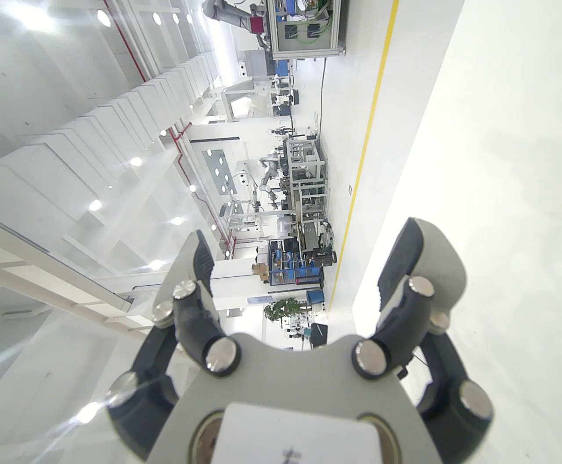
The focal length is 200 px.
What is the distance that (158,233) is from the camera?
514.1 cm

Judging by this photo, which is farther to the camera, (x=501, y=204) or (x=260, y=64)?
(x=260, y=64)

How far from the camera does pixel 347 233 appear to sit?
3.20 m

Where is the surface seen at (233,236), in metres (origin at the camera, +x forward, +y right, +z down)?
(7.060, -2.328, 0.693)

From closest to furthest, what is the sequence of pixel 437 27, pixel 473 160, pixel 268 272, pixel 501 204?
pixel 501 204 < pixel 473 160 < pixel 437 27 < pixel 268 272

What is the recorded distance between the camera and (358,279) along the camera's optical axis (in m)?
2.85

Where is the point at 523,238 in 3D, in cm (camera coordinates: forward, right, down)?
(18.8, 21.7, 2.1)

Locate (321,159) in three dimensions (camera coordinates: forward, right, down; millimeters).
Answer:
(4239, 504, -1247)

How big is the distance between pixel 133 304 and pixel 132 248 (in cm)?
126.6

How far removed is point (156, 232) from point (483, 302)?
6.22 m

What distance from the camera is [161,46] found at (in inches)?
192.64

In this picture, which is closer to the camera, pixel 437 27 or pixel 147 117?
pixel 437 27

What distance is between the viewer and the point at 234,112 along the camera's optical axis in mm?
6178

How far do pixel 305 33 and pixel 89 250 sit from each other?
485.5cm

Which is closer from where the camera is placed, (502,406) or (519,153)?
(519,153)

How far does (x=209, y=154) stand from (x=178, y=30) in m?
3.24

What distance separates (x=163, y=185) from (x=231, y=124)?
271.7 cm

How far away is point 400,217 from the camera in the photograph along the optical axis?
402 mm

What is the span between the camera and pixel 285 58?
2.47 metres

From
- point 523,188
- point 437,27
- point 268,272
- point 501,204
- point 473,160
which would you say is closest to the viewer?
point 523,188

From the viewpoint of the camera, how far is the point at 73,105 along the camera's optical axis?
11.070ft

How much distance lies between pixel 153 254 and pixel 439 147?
20.064 ft

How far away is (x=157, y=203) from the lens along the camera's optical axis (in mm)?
4945
